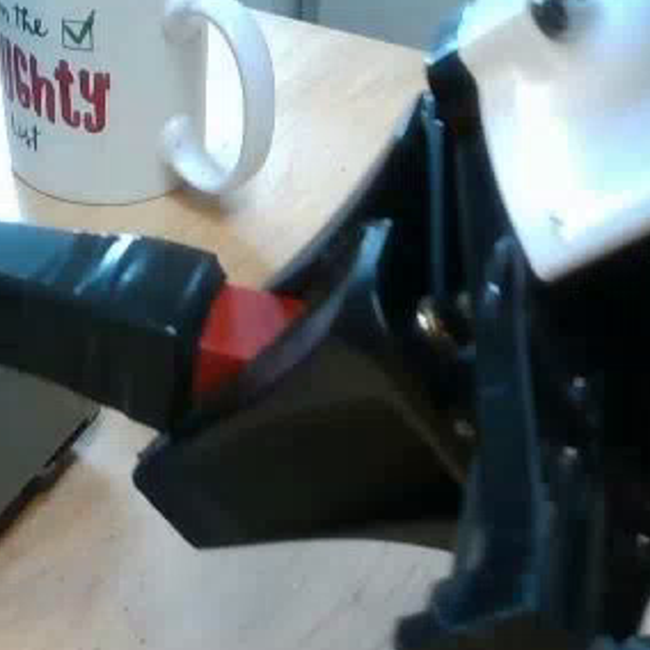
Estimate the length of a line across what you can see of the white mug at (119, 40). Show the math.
Physical size ≈ 9.8 cm
Opposite edges: (1, 52), (257, 27)
Apparent size = √((257 - 1)² + (52 - 27)²) = 257 px
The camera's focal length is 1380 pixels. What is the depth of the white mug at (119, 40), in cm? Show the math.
Distance = focal length · physical size / apparent size = 1380 · 9.8 / 257 = 52.6 cm
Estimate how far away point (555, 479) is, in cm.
15.9
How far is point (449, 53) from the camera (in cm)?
18.7
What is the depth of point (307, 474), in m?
0.23
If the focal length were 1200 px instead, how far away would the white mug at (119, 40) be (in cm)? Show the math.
Distance = focal length · physical size / apparent size = 1200 · 9.8 / 257 = 45.8 cm
